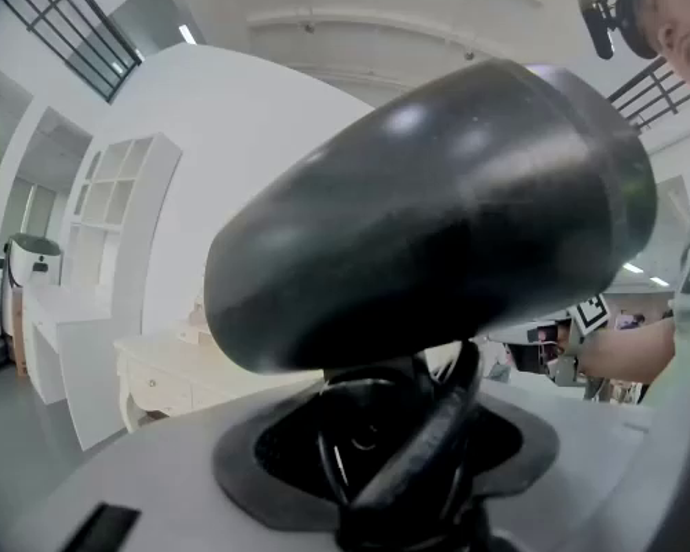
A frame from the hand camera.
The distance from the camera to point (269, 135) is 120 centimetres.
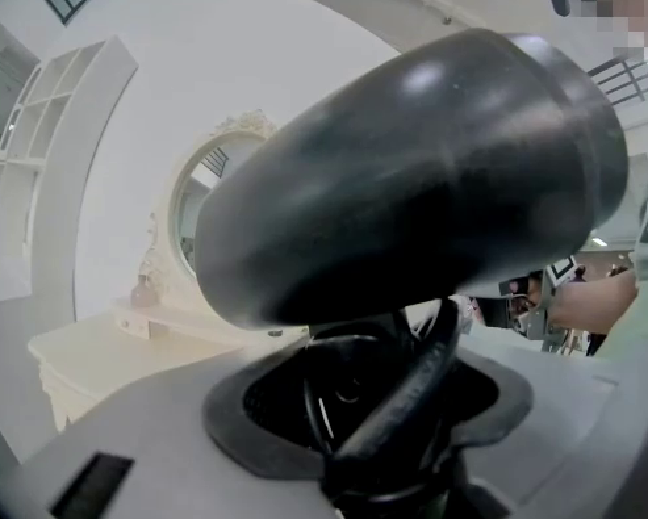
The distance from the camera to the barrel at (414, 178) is 5 centimetres.
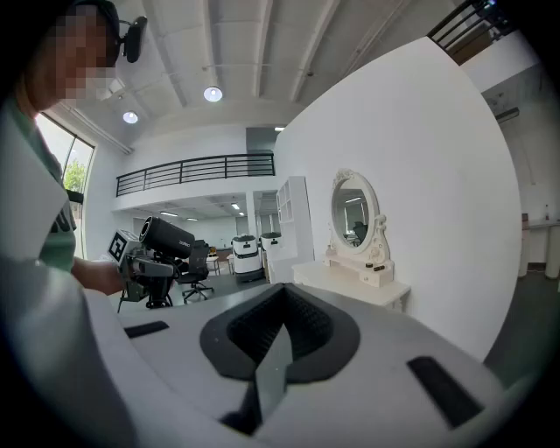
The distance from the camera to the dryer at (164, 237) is 23 centimetres.
